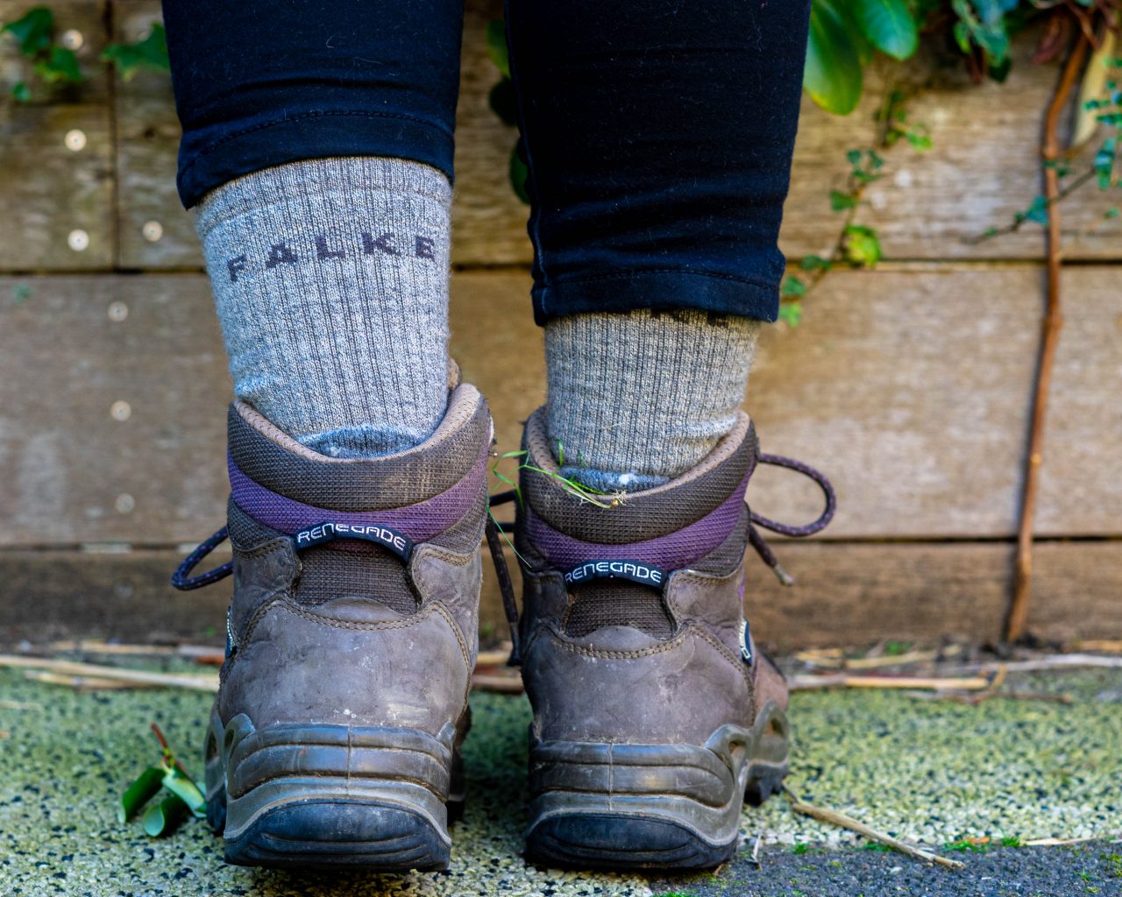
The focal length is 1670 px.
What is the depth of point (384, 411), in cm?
60.3
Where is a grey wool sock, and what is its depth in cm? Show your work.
Position in the image: (335, 299)
Endpoints: (303, 161), (372, 455)
Apparent size = √((372 − 303)² + (455 − 161)²) = 302 px
Real size ≈ 10.8 cm
Depth = focal length × real size / apparent size = 1670 × 10.8 / 302 = 59.7 cm
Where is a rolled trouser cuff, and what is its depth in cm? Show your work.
Position in the image: (307, 144)
Endpoints: (181, 159), (450, 132)
Apparent size = √((450 − 181)² + (159 − 132)²) = 270 px
Real size ≈ 9.6 cm
Depth = focal length × real size / apparent size = 1670 × 9.6 / 270 = 59.4 cm
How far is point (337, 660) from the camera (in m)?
0.572
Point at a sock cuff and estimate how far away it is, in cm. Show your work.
Position in the image: (321, 185)
Endpoints: (191, 210), (442, 172)
Apparent size = √((442 − 191)² + (210 − 172)²) = 254 px
Real size ≈ 9.0 cm
Depth = focal length × real size / apparent size = 1670 × 9.0 / 254 = 59.2 cm
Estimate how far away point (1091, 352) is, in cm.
92.2
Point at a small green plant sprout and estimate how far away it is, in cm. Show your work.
Position in the image: (157, 785)
Endpoints: (149, 834), (166, 739)
Apparent size = √((166 − 149)² + (834 − 739)²) = 97 px
Real size ≈ 3.8 cm
Depth = focal length × real size / apparent size = 1670 × 3.8 / 97 = 65.4 cm
